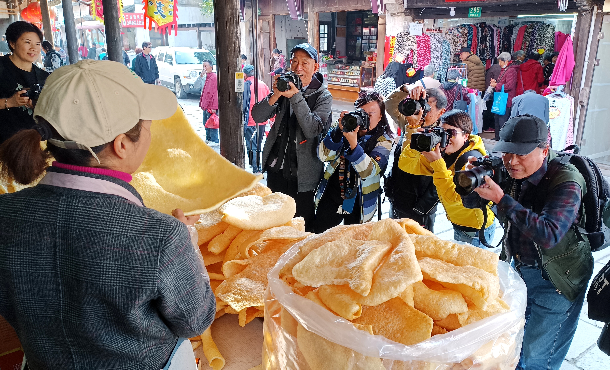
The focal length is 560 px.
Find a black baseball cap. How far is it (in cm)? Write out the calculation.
Position in the image: (521, 135)
Endpoints: (493, 147), (546, 124)
Span in the image = sqrt((546 - 493)^2 + (147 - 124)^2) = 58 px
Physical span ≈ 22.0 cm
Depth = focal length * physical span / span in the image = 560 * 22.0 / 58 = 212.4 cm
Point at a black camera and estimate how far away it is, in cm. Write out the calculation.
Position in the image: (479, 175)
Endpoints: (455, 184), (503, 165)
Span in the image = sqrt((503 - 455)^2 + (184 - 165)^2) = 52 px
Physical span ≈ 20.3 cm
Depth = focal length * physical span / span in the image = 560 * 20.3 / 52 = 218.6 cm
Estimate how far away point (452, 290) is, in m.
1.494
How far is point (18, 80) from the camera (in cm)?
356.7
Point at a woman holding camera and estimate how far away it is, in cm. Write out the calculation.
Position in the image: (354, 164)
Endpoints: (335, 225), (374, 92)
Span in the image = sqrt((374 - 335)^2 + (225 - 92)^2) = 139 px
Physical span ≈ 73.7 cm
Depth = focal length * physical span / span in the image = 560 * 73.7 / 139 = 296.9 cm
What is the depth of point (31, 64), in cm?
366.0
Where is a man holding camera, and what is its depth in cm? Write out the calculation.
Position in the image: (296, 130)
Endpoints: (300, 44), (305, 229)
Span in the image = sqrt((305 - 300)^2 + (229 - 44)^2) = 185 px
Physical span ≈ 102.7 cm
Depth = focal length * physical span / span in the image = 560 * 102.7 / 185 = 310.9 cm
